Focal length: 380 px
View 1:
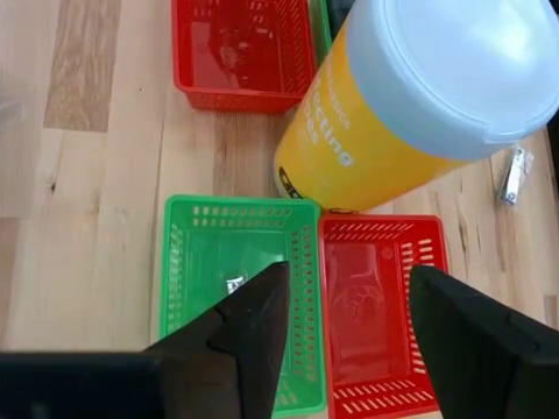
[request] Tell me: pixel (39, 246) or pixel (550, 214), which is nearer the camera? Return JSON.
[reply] {"result": "pixel (39, 246)"}
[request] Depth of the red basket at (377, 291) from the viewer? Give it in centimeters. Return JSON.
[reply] {"result_cm": 34.7}
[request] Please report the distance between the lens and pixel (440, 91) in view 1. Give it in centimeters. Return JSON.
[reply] {"result_cm": 14.9}
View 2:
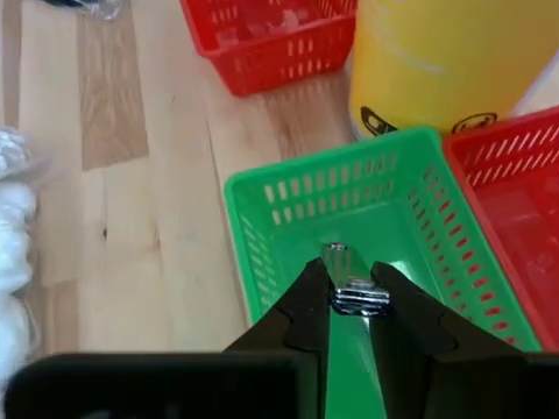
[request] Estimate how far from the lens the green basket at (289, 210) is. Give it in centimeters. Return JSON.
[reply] {"result_cm": 21.9}
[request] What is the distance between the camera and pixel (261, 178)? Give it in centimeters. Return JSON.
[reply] {"result_cm": 19.2}
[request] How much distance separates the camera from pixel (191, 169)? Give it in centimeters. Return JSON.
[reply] {"result_cm": 26.1}
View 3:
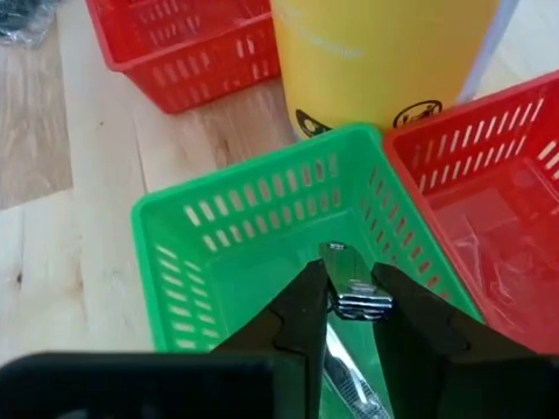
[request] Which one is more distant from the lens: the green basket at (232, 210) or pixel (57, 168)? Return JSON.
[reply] {"result": "pixel (57, 168)"}
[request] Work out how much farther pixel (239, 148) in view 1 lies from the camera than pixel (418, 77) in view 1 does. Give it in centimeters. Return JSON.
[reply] {"result_cm": 20.2}
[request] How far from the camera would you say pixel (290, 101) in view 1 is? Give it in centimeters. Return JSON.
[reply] {"result_cm": 32.7}
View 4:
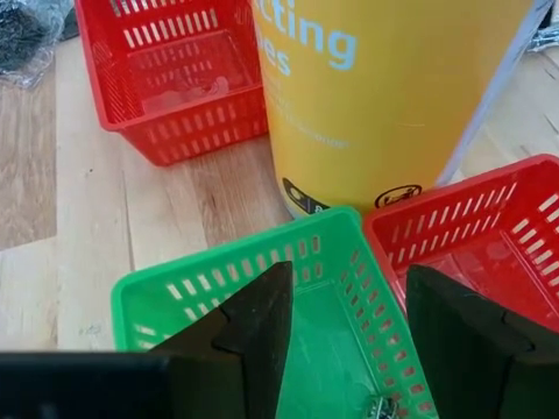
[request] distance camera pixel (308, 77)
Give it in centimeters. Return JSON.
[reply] {"result_cm": 12.7}
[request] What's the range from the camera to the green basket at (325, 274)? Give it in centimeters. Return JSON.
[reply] {"result_cm": 21.1}
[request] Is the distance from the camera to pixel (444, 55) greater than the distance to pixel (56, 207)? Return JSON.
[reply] {"result": false}
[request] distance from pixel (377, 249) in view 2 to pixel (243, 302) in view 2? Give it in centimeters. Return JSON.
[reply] {"result_cm": 8.5}
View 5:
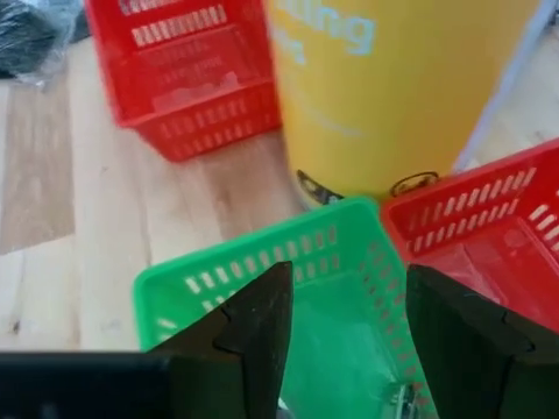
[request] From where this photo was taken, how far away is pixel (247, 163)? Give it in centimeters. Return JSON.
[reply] {"result_cm": 26.1}
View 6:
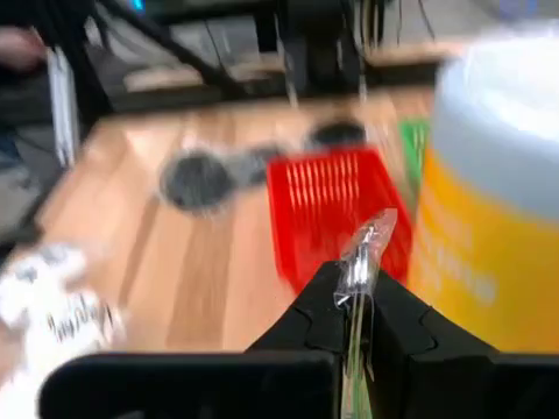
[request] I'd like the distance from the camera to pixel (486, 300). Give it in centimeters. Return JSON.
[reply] {"result_cm": 16.4}
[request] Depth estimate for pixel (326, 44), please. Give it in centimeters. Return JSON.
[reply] {"result_cm": 54.2}
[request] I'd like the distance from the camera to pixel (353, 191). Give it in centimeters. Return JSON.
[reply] {"result_cm": 40.7}
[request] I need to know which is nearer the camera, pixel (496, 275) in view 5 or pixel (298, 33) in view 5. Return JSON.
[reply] {"result": "pixel (298, 33) in view 5"}
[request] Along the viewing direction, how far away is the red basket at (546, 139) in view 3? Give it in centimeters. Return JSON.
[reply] {"result_cm": 19.5}
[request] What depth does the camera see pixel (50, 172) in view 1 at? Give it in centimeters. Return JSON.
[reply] {"result_cm": 31.1}
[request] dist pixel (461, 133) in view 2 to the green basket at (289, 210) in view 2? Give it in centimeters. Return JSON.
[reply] {"result_cm": 10.2}
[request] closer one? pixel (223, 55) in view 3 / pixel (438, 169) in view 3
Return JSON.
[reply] {"result": "pixel (438, 169) in view 3"}
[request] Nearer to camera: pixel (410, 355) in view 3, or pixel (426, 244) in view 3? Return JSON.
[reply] {"result": "pixel (410, 355) in view 3"}
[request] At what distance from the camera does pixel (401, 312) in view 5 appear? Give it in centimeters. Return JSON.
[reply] {"result_cm": 16.9}
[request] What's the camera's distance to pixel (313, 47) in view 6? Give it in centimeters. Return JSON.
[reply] {"result_cm": 54.4}
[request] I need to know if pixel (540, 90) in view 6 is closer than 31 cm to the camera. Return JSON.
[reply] {"result": true}
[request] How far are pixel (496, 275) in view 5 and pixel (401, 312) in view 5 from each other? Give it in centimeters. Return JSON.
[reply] {"result_cm": 7.6}
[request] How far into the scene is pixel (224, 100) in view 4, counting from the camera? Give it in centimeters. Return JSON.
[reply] {"result_cm": 22.2}
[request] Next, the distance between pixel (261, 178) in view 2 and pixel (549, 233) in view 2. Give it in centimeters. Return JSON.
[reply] {"result_cm": 17.9}
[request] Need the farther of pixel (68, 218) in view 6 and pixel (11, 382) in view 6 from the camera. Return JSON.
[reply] {"result": "pixel (68, 218) in view 6"}
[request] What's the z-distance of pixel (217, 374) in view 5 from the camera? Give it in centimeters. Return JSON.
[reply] {"result_cm": 5.0}
